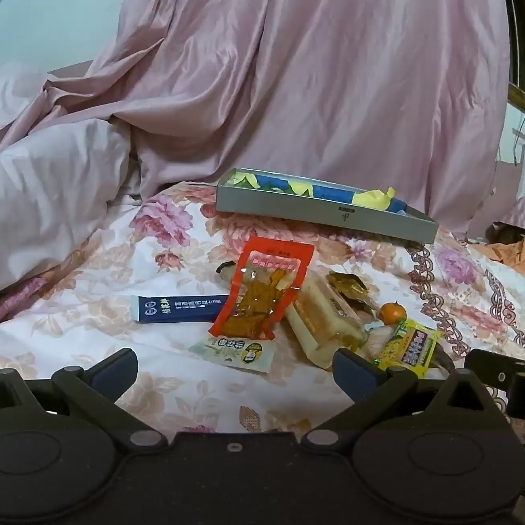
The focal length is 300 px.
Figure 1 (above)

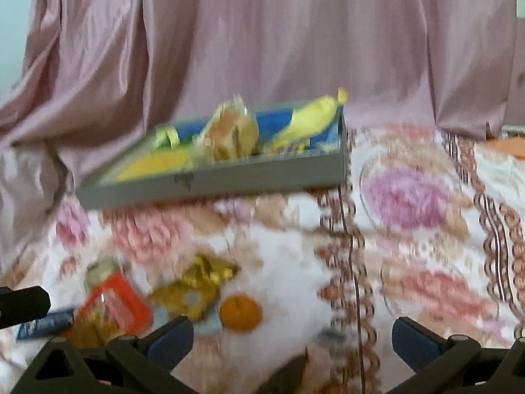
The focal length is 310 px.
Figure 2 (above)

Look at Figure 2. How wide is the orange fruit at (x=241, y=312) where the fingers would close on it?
40 millimeters
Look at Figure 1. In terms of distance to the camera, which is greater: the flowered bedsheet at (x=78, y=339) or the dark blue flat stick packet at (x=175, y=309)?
The dark blue flat stick packet
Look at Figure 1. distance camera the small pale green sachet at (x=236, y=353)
272 millimeters
